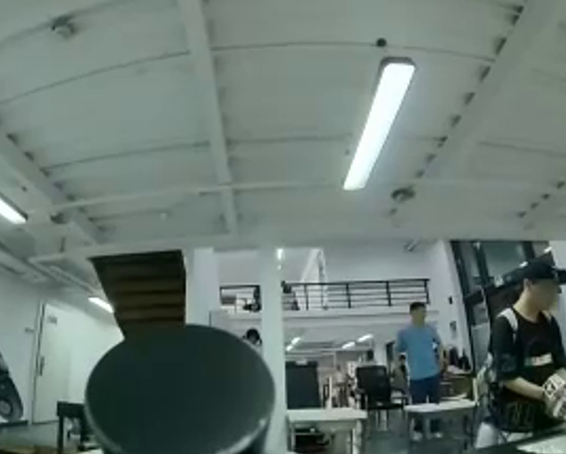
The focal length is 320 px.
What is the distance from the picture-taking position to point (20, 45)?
142.9 cm

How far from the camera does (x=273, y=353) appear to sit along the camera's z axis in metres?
3.070

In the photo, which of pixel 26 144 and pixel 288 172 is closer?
pixel 26 144

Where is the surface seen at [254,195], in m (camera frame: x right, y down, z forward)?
(-0.285, -0.332, 3.347)

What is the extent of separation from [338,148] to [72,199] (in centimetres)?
269.5

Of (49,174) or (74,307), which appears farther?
(74,307)

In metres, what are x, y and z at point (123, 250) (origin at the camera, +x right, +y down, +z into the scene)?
(-1.919, 0.235, 3.545)

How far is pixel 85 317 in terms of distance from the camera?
5.006 meters

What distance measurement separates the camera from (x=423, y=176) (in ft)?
10.606

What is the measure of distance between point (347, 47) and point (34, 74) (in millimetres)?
1979

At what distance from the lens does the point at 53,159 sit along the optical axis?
2.365 m

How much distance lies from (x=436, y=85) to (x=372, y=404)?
391.9cm

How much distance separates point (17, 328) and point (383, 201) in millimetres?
5360

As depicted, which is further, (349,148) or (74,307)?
(74,307)

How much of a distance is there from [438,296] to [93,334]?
256.17 inches

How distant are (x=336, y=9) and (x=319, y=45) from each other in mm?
251

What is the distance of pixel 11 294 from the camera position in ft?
11.526

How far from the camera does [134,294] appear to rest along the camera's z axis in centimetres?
427.0

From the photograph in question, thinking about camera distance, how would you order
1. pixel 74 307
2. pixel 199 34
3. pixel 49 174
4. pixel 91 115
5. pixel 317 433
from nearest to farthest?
pixel 199 34, pixel 91 115, pixel 49 174, pixel 317 433, pixel 74 307

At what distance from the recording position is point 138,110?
2.165 meters

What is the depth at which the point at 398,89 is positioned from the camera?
6.148 ft

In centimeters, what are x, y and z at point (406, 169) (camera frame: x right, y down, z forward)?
(120.1, -56.6, 320.7)

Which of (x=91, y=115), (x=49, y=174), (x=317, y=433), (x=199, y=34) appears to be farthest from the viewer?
(x=317, y=433)
